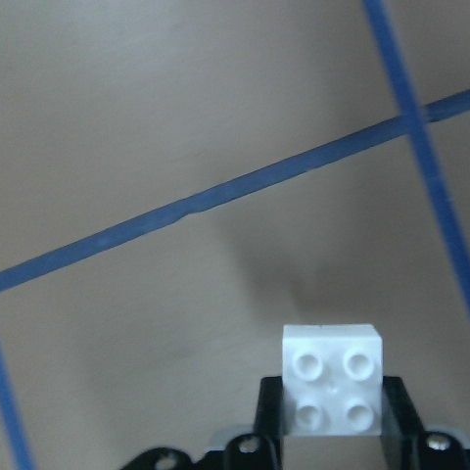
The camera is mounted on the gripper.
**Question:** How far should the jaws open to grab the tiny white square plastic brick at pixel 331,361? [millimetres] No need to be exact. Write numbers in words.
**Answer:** thirty-two millimetres

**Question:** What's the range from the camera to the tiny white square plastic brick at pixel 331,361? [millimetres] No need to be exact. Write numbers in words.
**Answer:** one hundred fifty millimetres

